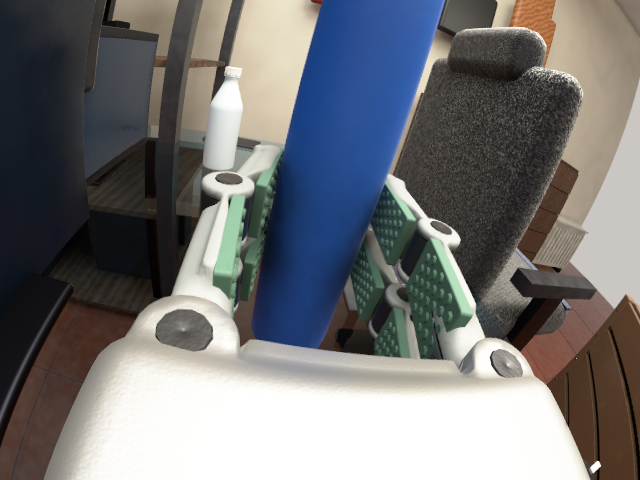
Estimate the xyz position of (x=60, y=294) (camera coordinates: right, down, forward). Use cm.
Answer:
(-26.4, 5.5, 22.1)

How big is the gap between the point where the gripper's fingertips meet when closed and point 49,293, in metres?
0.30

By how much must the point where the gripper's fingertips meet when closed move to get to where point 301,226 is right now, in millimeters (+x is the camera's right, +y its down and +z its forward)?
(-6, 1, -16)

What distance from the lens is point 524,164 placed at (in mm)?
476

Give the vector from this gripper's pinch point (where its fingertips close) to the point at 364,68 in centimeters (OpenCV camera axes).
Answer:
(1.4, -4.7, -4.7)

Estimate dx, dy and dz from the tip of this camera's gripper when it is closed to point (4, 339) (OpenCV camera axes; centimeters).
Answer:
(-28.7, 9.7, 2.3)

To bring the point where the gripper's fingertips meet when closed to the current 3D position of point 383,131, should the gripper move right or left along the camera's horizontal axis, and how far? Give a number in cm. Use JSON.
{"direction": "right", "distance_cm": 2.2}

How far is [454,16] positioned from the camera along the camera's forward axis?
4.256 feet

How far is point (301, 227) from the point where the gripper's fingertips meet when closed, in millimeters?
18

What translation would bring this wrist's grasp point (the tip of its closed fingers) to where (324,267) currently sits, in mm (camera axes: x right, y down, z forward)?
(2, 17, -7)

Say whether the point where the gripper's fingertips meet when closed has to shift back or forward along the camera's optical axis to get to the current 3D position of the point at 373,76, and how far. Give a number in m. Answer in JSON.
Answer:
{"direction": "back", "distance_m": 0.046}

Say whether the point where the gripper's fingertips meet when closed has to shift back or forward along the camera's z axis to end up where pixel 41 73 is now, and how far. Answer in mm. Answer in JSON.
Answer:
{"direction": "forward", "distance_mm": 43}

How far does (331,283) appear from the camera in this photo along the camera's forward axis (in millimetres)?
128

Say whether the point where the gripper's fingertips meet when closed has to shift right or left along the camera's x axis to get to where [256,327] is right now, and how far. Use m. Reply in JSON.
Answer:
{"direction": "left", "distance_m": 0.034}

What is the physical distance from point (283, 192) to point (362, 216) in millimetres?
32

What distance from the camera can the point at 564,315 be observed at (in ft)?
2.44

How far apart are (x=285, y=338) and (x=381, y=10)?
14.5 cm

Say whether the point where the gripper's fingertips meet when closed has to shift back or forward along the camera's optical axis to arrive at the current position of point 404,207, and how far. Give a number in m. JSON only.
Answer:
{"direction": "back", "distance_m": 0.025}

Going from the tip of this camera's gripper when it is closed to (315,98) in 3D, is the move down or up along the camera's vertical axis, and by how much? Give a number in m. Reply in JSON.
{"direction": "up", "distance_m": 0.041}
